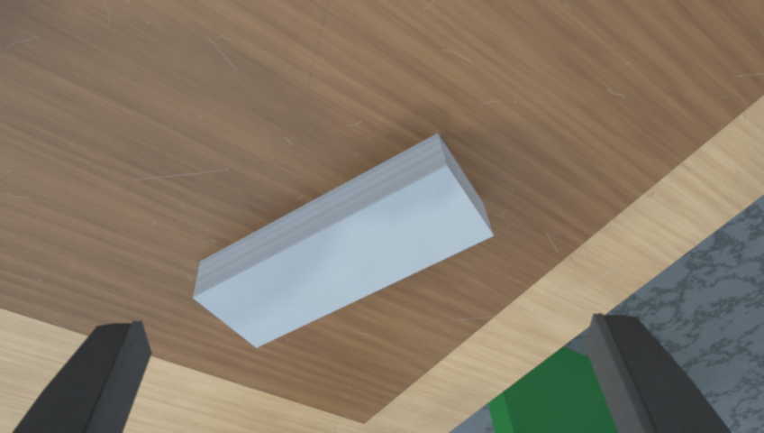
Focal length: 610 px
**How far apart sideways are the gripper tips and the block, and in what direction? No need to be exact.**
Left by 9 mm

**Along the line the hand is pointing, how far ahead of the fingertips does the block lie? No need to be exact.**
Approx. 105 mm

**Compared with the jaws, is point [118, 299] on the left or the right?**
Left

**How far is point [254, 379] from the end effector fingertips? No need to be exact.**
Approx. 227 mm

